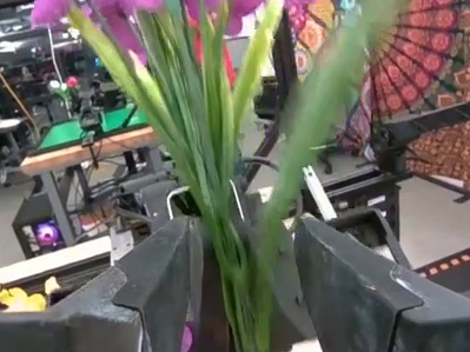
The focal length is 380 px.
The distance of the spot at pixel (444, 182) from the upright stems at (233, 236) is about 294 cm.
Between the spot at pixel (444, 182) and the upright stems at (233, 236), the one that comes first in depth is the upright stems at (233, 236).
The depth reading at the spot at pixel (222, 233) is 14 cm.
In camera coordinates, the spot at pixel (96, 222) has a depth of 240 cm.
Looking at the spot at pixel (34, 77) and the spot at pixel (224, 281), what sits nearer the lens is the spot at pixel (224, 281).
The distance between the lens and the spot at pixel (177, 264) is 8 cm.
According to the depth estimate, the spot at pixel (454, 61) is 233 cm from the camera.
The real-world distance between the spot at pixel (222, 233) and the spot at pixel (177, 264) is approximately 6 cm.
